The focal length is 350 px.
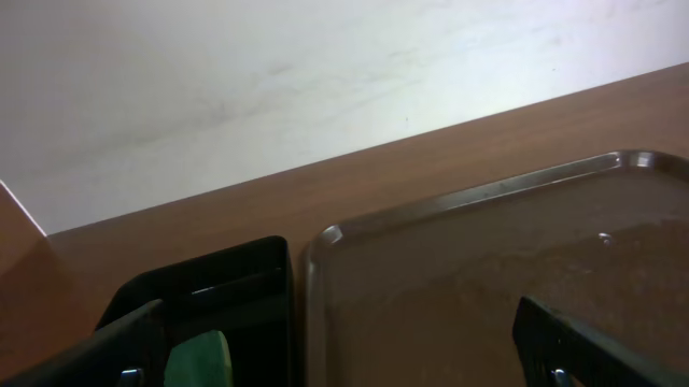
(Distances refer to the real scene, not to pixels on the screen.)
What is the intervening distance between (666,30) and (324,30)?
579mm

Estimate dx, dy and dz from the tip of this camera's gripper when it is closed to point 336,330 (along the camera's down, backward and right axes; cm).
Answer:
(8.3, -20.4, -0.7)

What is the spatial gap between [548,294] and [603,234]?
0.09m

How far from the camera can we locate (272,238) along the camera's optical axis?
374 millimetres

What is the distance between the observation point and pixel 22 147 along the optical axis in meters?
0.57

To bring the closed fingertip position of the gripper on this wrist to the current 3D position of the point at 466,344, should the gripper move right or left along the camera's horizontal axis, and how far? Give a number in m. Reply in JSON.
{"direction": "right", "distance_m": 0.091}

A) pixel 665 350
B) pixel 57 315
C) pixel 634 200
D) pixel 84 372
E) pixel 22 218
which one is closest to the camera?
pixel 84 372

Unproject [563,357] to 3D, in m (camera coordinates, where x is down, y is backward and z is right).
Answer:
(0.035, -0.074, 0.047)

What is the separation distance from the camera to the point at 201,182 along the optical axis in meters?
0.63

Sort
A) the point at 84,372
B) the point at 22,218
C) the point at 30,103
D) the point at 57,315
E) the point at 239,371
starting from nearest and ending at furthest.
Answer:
the point at 84,372, the point at 239,371, the point at 57,315, the point at 30,103, the point at 22,218

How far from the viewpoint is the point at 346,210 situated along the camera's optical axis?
18.54 inches

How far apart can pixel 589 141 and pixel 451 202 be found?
0.23 m

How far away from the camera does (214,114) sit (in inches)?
22.64

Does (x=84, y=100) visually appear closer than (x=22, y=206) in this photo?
Yes

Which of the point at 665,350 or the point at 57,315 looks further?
the point at 57,315

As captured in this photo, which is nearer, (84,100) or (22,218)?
(84,100)

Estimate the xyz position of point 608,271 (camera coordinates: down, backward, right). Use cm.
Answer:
(6.4, -28.4, 21.7)

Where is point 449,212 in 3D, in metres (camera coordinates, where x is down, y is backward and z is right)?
(0.021, -0.404, 0.120)

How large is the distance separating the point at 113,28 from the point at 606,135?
71.4 centimetres

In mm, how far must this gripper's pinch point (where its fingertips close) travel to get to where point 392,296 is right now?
234

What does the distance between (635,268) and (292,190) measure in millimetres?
430

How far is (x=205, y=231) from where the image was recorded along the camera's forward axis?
51.6cm

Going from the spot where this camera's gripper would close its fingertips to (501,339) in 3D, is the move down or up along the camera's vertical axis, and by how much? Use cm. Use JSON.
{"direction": "down", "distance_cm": 7.4}

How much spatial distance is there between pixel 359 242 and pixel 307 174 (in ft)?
0.77

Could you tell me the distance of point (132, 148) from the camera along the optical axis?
59.0 centimetres

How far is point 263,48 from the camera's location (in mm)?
534

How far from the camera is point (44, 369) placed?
64 millimetres
